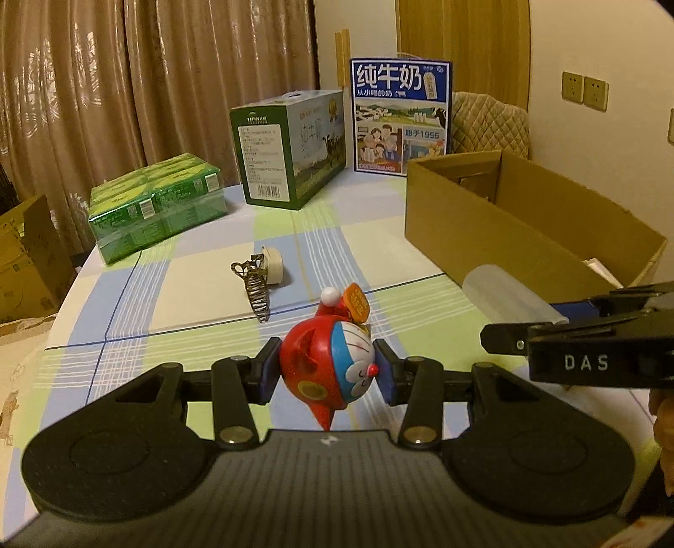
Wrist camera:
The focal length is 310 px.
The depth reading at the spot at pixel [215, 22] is 102.1 centimeters.
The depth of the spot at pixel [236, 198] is 65.8 centimeters.
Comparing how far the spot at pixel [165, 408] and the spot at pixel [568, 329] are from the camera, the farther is the spot at pixel [568, 329].
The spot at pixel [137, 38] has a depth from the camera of 90.0 centimeters.
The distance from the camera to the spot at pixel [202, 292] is 41.2 centimeters.
